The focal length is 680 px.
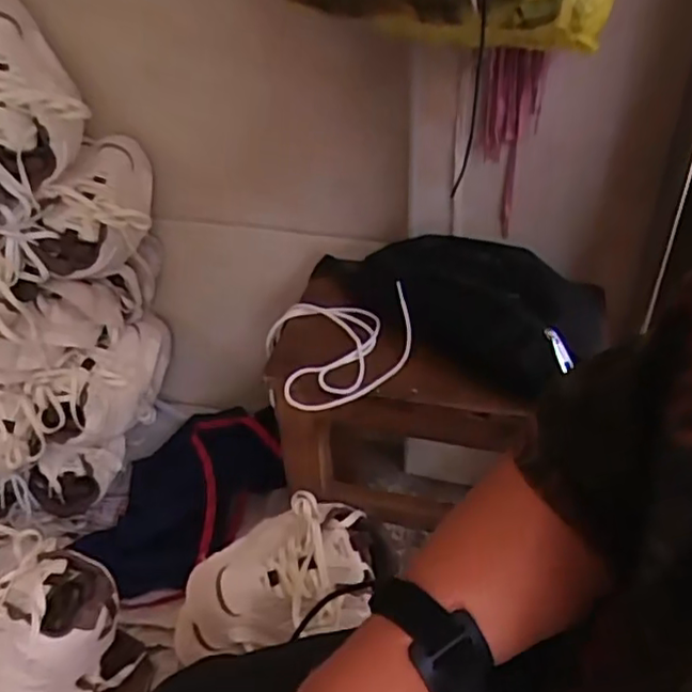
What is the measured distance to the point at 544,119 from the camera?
66.7 cm

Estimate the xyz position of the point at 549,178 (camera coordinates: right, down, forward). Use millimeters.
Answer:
(216, -177, 717)

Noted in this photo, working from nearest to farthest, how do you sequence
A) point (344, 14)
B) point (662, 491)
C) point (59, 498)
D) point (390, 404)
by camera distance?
point (662, 491) < point (344, 14) < point (390, 404) < point (59, 498)

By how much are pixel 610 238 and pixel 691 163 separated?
207mm

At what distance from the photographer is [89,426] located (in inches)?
35.57

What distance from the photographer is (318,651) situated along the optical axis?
1.505 feet

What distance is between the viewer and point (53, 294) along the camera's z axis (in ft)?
2.79

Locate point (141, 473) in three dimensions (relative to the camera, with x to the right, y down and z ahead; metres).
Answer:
(-0.309, 0.193, 1.020)

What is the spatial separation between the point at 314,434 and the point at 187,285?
471 millimetres

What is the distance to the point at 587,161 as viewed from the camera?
71.7 cm

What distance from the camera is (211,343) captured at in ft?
3.85

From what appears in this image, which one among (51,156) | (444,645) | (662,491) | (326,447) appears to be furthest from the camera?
(51,156)

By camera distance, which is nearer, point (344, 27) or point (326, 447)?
point (344, 27)

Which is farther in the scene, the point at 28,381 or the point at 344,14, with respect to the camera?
the point at 28,381

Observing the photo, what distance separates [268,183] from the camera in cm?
100.7

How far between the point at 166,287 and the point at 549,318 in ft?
2.19

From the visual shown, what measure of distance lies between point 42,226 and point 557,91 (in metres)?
0.60

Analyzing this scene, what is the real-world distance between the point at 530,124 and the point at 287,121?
33.2 cm

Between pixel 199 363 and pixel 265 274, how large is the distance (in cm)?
25.6

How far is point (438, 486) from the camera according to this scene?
1052 millimetres

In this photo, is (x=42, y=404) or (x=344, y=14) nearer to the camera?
(x=344, y=14)

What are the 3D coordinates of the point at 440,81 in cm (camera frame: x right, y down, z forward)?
(9.4, -26.3, 67.2)

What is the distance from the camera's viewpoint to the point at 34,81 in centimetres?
80.3
